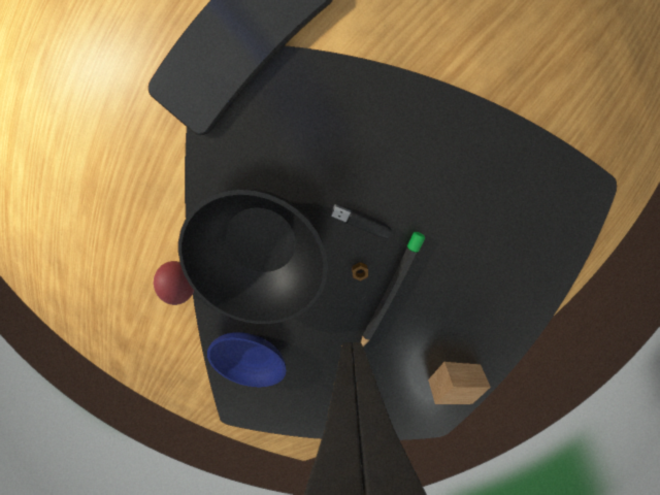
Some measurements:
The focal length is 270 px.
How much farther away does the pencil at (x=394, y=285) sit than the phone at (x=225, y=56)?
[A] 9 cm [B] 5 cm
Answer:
A
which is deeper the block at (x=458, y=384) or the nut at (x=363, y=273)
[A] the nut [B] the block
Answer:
B
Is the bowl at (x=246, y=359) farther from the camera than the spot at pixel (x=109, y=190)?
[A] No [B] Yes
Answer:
B
